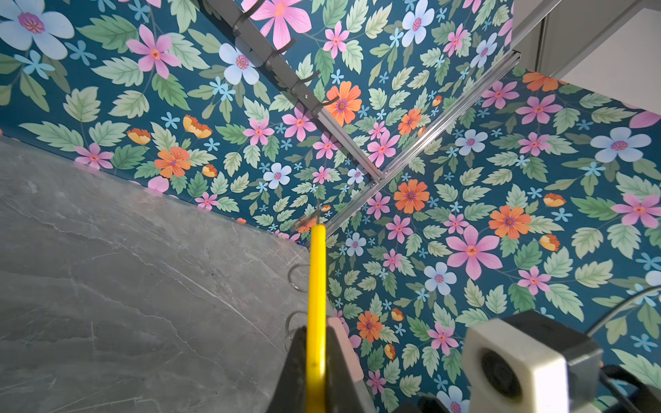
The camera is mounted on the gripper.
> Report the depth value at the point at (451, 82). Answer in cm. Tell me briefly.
Depth: 73 cm.
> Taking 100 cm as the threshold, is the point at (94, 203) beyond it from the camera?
no
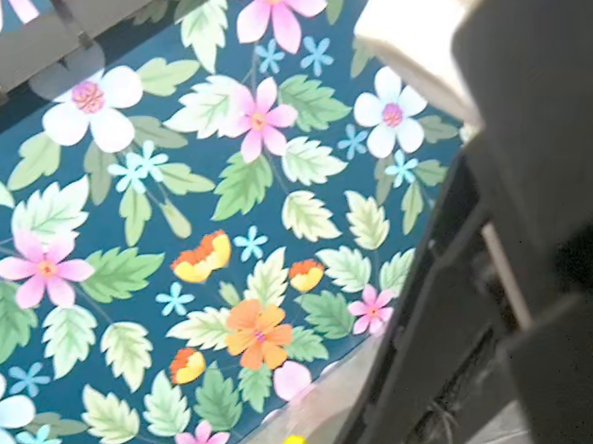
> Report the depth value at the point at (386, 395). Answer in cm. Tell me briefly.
Depth: 9 cm.
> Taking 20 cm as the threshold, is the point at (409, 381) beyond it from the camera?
no
